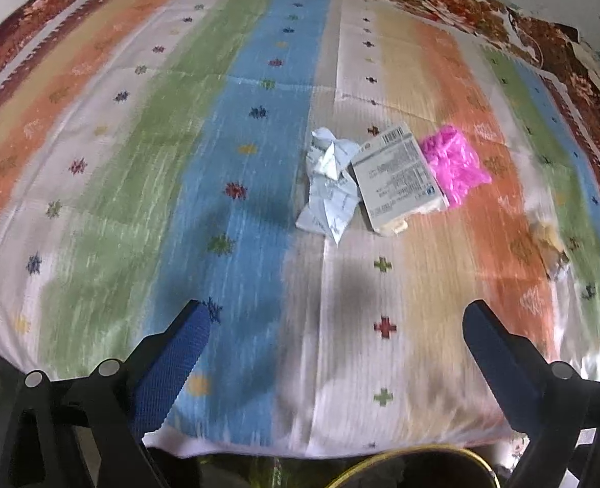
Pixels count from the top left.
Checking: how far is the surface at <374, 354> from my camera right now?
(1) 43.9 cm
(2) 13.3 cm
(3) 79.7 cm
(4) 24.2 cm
4
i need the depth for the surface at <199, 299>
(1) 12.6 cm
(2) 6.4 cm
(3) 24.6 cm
3
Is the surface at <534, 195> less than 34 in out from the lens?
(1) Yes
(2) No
1
